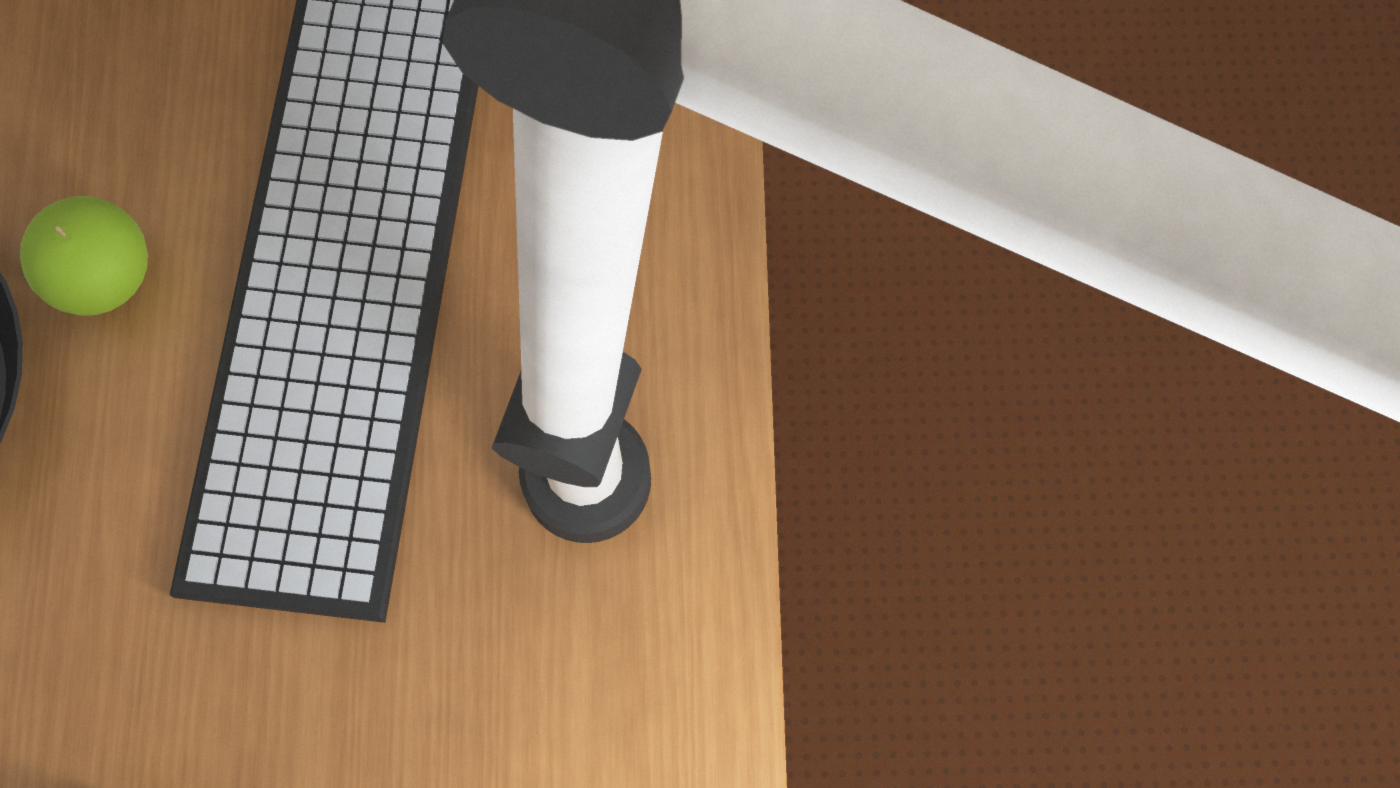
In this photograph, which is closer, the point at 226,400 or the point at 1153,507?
the point at 226,400

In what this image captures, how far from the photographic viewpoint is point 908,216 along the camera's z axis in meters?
1.856

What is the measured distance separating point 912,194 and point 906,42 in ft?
0.127

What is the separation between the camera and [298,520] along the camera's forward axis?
0.974 meters

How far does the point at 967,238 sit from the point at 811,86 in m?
1.485

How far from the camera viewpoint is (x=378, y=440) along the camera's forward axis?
989 mm

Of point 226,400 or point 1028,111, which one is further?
point 226,400

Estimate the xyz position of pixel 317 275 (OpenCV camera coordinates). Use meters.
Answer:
(-0.243, -0.075, 1.020)

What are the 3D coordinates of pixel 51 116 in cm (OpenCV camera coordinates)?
(-43.3, -18.5, 107.1)

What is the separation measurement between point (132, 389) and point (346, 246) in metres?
0.162

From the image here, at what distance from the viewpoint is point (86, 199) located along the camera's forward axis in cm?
99.1

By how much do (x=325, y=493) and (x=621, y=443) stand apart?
0.606ft

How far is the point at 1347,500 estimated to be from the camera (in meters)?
1.759

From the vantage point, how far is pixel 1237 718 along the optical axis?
169.1 centimetres

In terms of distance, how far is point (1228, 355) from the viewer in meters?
1.807

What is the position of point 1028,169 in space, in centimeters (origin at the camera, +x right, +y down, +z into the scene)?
(8.1, -5.6, 39.7)

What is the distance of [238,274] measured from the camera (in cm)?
102.5

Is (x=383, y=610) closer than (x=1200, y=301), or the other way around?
(x=1200, y=301)

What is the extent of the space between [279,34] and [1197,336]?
1130 mm

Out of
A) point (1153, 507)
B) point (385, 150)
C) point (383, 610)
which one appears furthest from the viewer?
point (1153, 507)

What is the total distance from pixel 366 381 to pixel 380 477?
6.3cm

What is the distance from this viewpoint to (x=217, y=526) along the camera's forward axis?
97.3 cm

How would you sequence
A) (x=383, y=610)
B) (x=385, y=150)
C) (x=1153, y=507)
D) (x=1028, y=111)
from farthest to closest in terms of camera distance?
(x=1153, y=507) → (x=385, y=150) → (x=383, y=610) → (x=1028, y=111)
